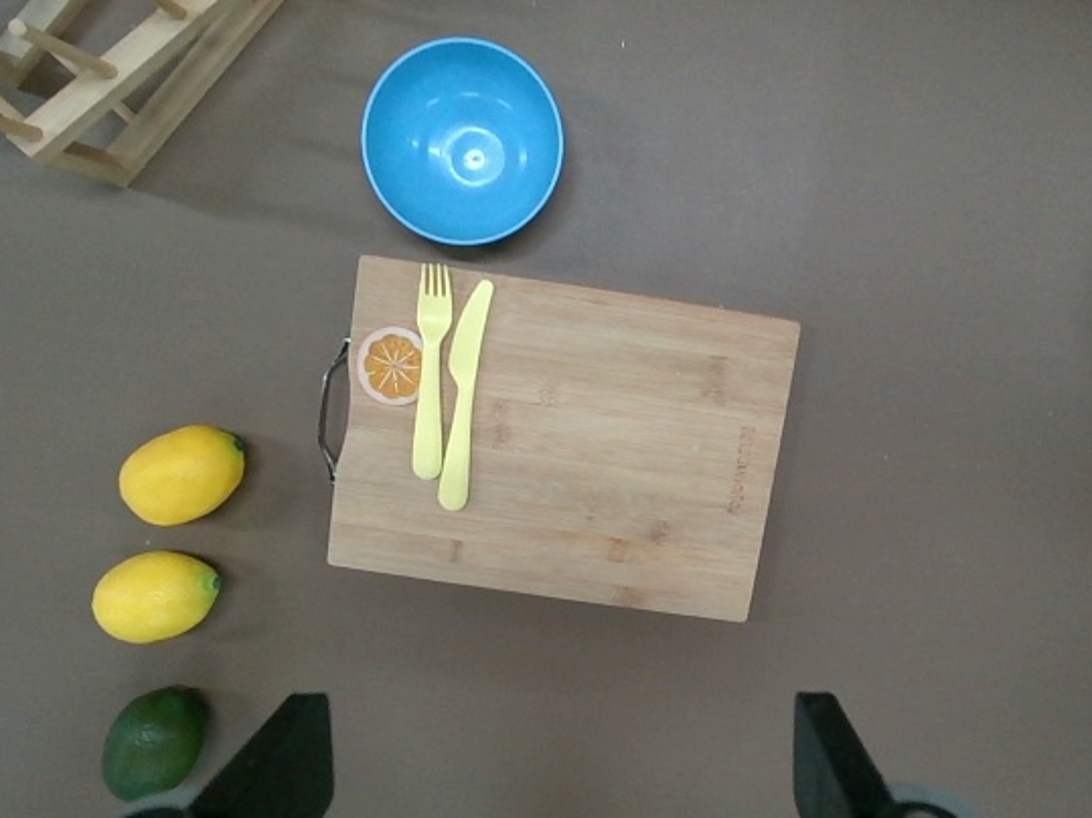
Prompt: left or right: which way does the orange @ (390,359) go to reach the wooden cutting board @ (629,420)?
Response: right

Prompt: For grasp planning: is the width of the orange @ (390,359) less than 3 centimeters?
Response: No

